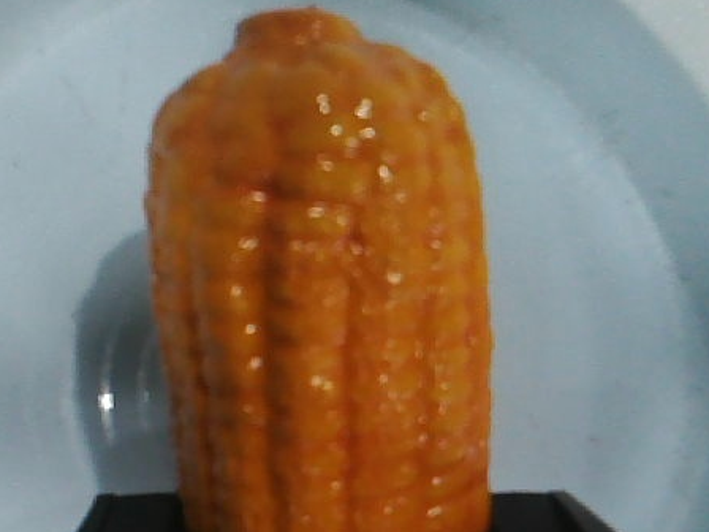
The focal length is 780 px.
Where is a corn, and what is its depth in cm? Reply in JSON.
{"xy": [312, 200], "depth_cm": 8.4}
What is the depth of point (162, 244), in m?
0.092
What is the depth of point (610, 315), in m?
0.159
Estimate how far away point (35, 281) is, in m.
0.147
